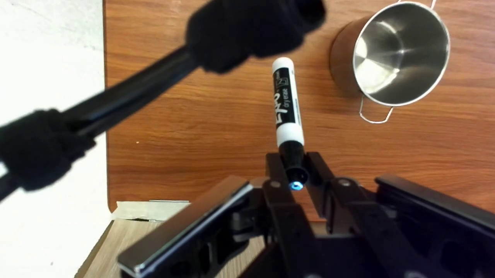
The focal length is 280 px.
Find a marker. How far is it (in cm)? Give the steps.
Location: (286, 97)
Edge pixels: (276, 125), (301, 122)
Size in the image = sqrt((301 - 276)^2 + (125 - 122)^2) = 25 px
True size: about 1.6 cm
Depth = focal length * true size / size in the image = 280 * 1.6 / 25 = 17.9 cm
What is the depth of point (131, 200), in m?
0.344
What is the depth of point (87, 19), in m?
0.301
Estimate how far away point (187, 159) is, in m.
0.338
